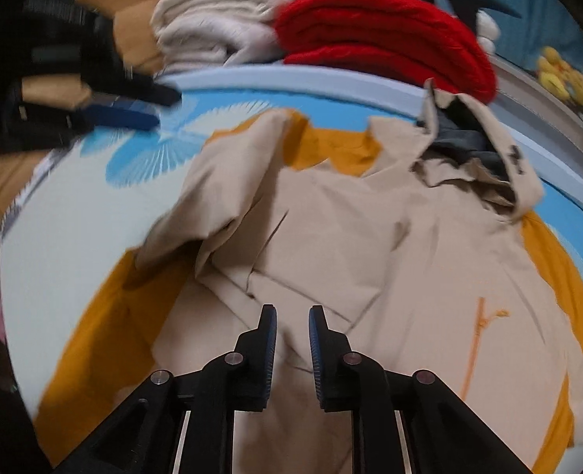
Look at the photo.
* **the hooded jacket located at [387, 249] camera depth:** 208 millimeters.
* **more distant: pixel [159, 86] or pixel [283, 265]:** Pixel [283, 265].
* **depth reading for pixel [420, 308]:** 180 millimeters.
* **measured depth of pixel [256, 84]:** 480 millimeters.
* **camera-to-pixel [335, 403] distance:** 67 millimeters.
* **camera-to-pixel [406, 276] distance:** 197 millimeters.
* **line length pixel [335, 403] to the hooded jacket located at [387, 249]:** 164 millimeters.
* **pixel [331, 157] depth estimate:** 288 millimeters.
